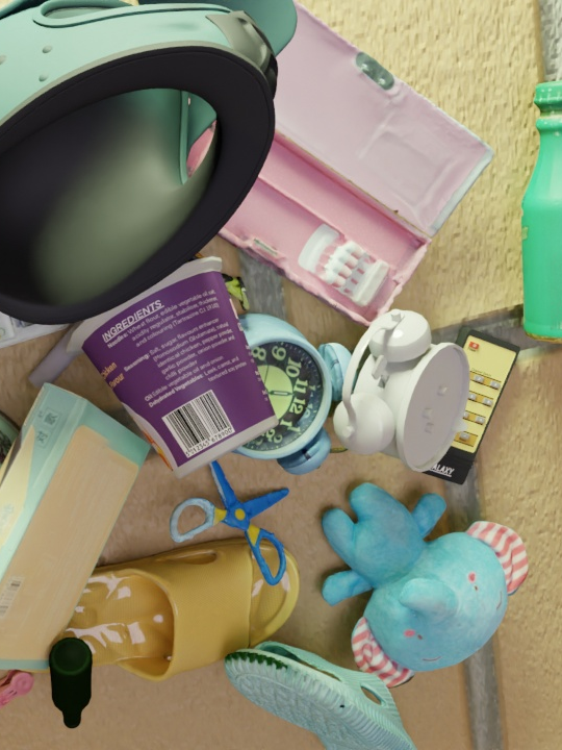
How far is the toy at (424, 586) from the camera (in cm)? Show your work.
Endpoints: (322, 583), (522, 582)
True size ~ 17.2 cm
Size in the image = sqrt((522 - 322)**2 + (583 - 582)**2) = 200 px
Focal length ~ 950 px
Distance from the camera = focal length * true size / size in the image = 950 * 17.2 / 200 = 81.7 cm
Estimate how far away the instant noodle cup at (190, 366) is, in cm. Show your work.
Endpoints: (140, 296), (239, 447)
True size ~ 12.8 cm
Size in the image = sqrt((239 - 140)**2 + (447 - 296)**2) = 181 px
Distance from the camera = focal length * true size / size in the image = 950 * 12.8 / 181 = 67.2 cm
